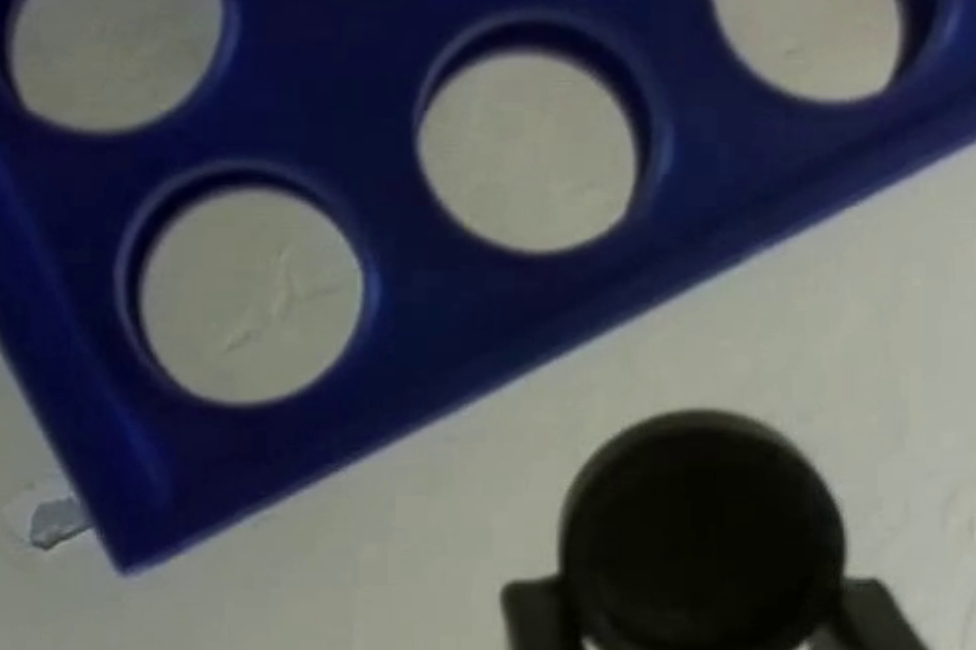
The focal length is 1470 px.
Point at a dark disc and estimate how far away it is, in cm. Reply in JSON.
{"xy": [705, 542], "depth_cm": 16.9}
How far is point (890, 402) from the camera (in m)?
0.33
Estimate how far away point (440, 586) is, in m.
0.31
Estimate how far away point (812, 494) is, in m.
0.17
